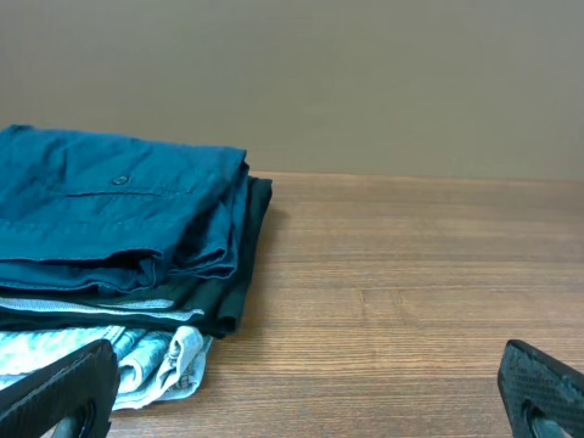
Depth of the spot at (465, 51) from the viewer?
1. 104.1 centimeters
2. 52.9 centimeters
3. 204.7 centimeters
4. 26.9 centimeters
2. 52.9 centimeters
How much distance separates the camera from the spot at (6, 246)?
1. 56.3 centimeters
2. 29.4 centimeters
2. 29.4 centimeters
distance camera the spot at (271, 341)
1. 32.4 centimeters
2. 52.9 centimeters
1. 32.4 centimeters
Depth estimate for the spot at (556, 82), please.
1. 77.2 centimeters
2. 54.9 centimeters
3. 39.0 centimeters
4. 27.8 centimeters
2. 54.9 centimeters
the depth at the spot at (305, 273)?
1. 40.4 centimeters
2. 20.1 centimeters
1. 40.4 centimeters
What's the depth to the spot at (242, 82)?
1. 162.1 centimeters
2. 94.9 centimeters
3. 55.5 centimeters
3. 55.5 centimeters
